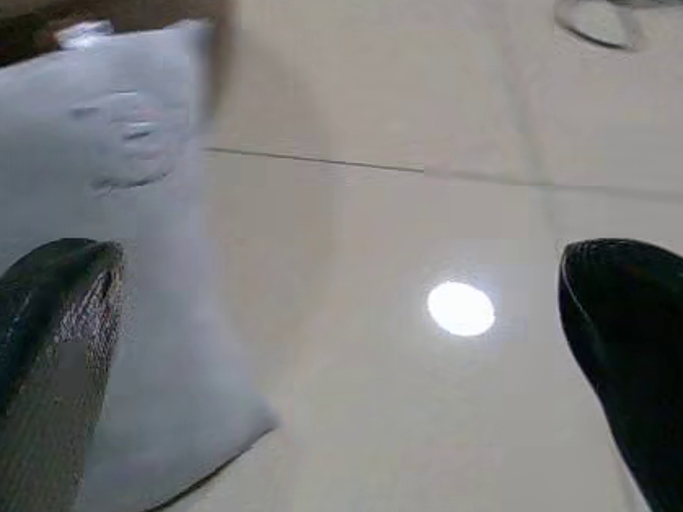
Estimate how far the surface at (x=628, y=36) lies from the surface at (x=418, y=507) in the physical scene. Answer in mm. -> 877
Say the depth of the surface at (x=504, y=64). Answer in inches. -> 40.5
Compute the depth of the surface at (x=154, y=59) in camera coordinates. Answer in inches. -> 18.5
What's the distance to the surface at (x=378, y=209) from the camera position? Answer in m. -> 0.835
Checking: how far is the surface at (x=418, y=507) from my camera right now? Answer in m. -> 0.624
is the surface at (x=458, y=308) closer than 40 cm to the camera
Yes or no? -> No.
